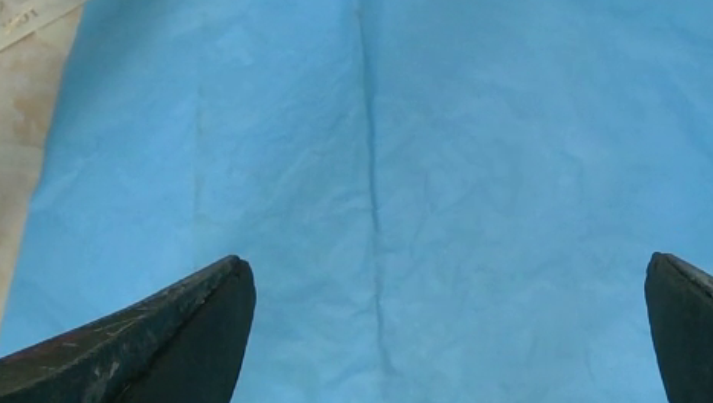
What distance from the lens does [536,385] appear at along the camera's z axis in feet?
1.234

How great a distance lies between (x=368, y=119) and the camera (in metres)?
0.477

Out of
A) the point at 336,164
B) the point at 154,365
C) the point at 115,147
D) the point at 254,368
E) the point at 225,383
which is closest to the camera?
the point at 154,365

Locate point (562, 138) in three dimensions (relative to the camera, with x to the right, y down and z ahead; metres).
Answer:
(0.139, -0.043, 0.430)

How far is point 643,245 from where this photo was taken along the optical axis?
386 mm

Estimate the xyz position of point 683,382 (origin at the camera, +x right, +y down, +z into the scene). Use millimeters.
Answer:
(61, 34, 117)

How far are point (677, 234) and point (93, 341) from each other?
1.200ft

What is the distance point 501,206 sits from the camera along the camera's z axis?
42.5cm

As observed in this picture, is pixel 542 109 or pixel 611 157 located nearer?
pixel 611 157

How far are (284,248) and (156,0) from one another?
261 millimetres

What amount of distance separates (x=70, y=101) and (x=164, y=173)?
0.123 m

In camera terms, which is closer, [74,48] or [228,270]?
[228,270]

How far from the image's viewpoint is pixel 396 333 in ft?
1.361

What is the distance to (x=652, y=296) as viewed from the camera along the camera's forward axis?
13.7 centimetres

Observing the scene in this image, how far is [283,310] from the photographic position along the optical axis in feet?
1.459

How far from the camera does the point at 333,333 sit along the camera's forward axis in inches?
16.80

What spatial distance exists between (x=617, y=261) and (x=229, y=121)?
0.980 ft

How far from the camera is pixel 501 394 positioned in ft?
1.249

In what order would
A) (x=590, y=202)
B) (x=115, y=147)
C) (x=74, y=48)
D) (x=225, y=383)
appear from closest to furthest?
(x=225, y=383) → (x=590, y=202) → (x=115, y=147) → (x=74, y=48)

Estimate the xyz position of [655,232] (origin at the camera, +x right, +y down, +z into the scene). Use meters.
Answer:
(0.185, 0.020, 0.387)

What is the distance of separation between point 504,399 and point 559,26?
266 mm

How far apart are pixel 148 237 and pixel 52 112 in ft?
0.536

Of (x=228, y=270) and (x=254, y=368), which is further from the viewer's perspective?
(x=254, y=368)
